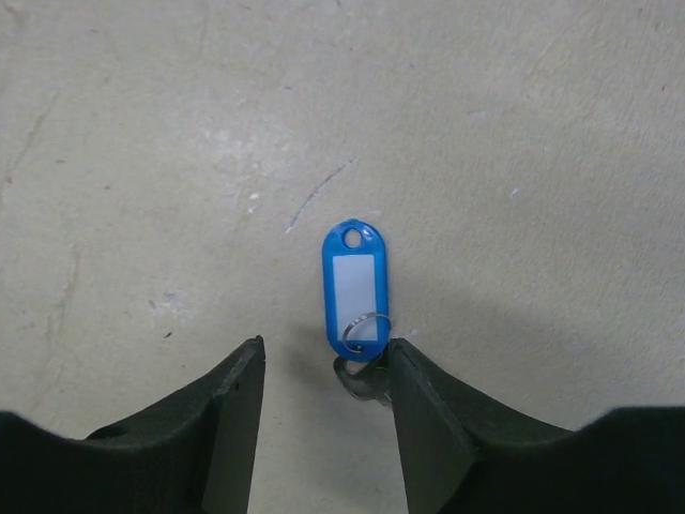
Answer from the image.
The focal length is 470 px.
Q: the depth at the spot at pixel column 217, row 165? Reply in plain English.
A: I'd estimate 166 mm.
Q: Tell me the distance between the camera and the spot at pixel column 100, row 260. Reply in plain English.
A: About 177 mm from the camera.
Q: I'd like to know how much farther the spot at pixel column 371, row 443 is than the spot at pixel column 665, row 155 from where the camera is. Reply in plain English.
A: Looks like 26 mm.
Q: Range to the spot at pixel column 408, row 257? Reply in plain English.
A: Somewhere near 160 mm.
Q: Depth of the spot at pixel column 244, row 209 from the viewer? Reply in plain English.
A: 166 mm or so.
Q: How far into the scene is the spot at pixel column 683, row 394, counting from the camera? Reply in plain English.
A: It's about 154 mm away.
